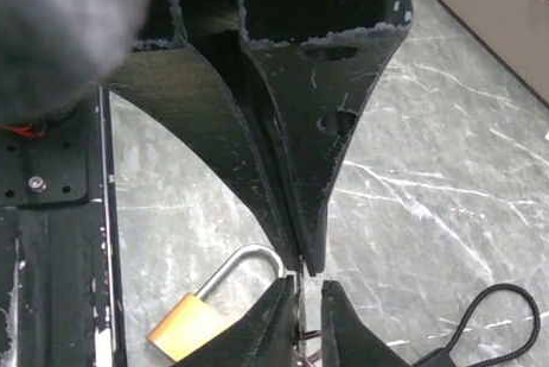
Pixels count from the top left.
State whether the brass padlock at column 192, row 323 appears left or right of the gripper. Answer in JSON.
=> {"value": "left"}
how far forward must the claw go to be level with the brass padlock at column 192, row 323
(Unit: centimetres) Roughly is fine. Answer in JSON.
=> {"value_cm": 11}
